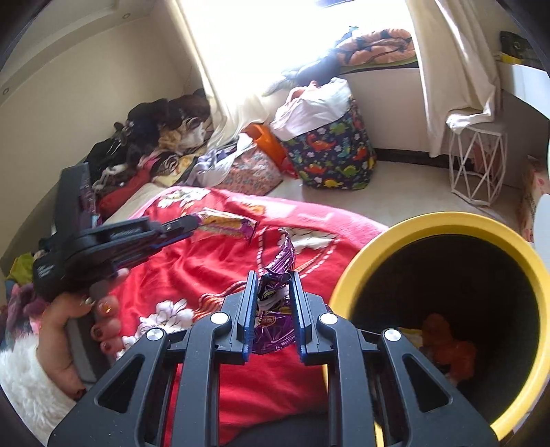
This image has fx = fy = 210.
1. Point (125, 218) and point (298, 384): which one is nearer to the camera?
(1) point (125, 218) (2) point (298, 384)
2
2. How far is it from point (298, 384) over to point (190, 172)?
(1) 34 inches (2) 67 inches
2
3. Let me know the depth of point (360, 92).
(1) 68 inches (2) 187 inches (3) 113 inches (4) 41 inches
4
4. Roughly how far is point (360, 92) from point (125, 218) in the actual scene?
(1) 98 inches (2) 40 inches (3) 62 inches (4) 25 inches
3
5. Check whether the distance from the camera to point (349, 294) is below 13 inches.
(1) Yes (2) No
1
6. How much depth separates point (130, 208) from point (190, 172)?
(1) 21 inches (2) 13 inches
1
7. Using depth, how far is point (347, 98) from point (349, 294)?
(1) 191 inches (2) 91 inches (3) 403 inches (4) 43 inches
4
